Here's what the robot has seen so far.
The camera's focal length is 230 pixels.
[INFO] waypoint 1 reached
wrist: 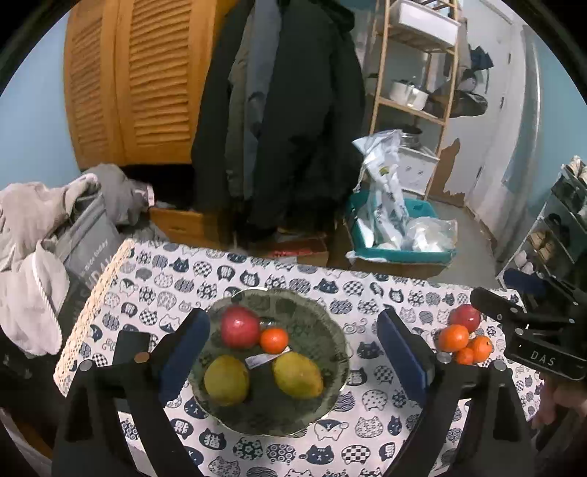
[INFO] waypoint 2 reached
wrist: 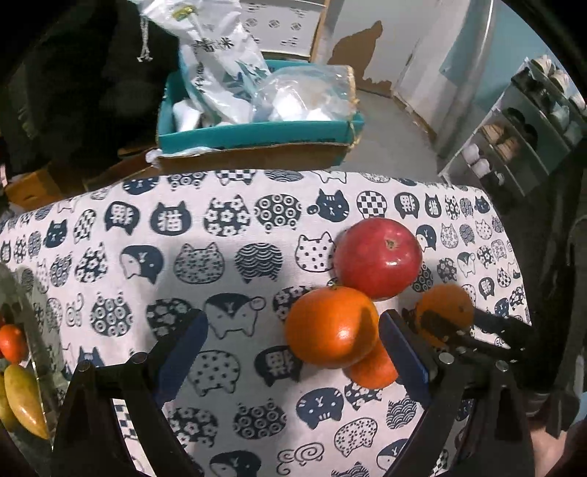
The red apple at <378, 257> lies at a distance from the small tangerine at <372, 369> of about 8.3cm.
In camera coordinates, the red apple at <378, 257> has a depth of 15.5cm.
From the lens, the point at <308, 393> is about 15.3cm away.
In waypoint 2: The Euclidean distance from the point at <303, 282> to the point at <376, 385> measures 10.6cm.
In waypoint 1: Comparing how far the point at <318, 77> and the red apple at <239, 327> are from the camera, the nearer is the red apple at <239, 327>.
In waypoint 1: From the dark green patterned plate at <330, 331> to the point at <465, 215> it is 191.9cm.
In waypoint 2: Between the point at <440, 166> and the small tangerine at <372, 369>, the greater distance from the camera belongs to the point at <440, 166>.
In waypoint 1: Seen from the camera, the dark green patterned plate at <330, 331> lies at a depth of 33.9cm.
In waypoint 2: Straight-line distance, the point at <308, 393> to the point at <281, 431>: 4.0cm.
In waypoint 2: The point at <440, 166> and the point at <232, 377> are 138.9cm apart.
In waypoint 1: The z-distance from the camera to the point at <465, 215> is 152.1cm.
